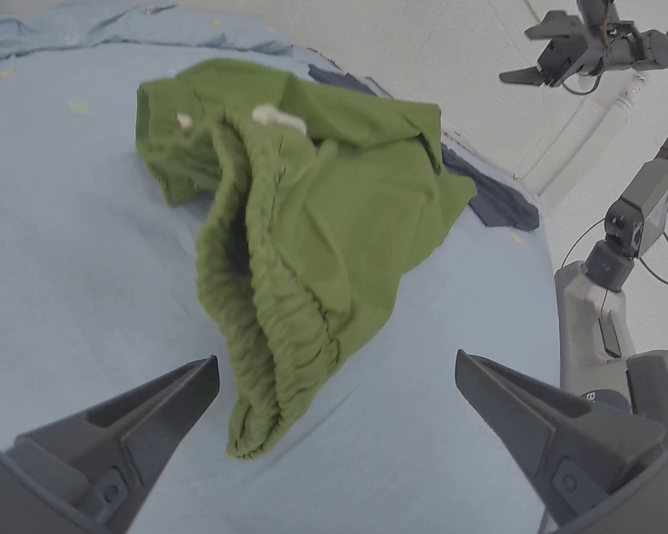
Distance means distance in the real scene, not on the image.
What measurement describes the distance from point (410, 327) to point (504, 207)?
1.336 feet

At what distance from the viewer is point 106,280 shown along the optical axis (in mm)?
120

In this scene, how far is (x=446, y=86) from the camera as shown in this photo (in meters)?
0.694

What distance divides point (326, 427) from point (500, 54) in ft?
3.199

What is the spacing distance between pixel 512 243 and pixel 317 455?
1.414 ft

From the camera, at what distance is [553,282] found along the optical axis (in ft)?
1.215

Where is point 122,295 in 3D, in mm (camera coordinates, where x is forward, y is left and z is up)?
(120, 115, -19)

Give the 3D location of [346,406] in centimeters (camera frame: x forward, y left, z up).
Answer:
(13.5, -0.7, -7.6)

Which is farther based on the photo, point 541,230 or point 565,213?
point 565,213

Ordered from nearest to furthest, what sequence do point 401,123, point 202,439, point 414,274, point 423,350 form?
point 202,439 < point 423,350 < point 414,274 < point 401,123

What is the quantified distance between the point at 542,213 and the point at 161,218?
35.89 inches

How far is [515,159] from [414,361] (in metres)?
0.818

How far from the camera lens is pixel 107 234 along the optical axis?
13.3 cm

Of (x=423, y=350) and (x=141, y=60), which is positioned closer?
(x=423, y=350)

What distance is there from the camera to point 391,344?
17.2 centimetres

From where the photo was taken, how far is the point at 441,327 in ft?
0.656

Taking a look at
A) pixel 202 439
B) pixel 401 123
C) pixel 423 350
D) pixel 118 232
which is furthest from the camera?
pixel 401 123

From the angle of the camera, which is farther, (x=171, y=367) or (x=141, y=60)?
(x=141, y=60)

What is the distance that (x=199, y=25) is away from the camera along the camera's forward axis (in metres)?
0.434

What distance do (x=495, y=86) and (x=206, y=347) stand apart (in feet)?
3.104

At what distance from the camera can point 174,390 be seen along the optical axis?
6.7cm

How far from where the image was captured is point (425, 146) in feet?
1.087

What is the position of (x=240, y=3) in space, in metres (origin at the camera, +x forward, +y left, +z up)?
(1.065, 0.599, 1.603)
